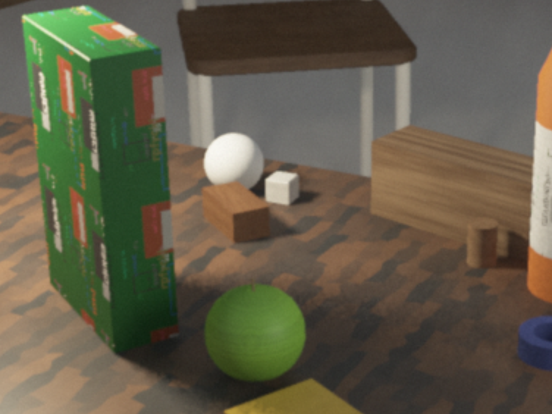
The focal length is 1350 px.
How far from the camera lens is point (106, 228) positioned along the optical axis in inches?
40.25

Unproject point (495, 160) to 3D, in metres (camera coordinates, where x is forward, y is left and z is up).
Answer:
(1.224, -0.199, 0.042)

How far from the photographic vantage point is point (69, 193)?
107.7cm

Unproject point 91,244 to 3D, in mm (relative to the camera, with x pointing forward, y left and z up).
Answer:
(1055, 144, -29)

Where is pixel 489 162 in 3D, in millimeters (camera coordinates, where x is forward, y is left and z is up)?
(1221, -194, 41)

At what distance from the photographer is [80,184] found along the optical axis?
41.31 inches

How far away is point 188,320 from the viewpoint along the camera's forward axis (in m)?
1.112

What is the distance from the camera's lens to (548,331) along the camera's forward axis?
1.055 meters

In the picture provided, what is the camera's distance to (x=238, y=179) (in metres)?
1.335

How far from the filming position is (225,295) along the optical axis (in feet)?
3.309

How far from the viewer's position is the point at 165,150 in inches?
40.34

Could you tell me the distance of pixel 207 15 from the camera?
2.807 m
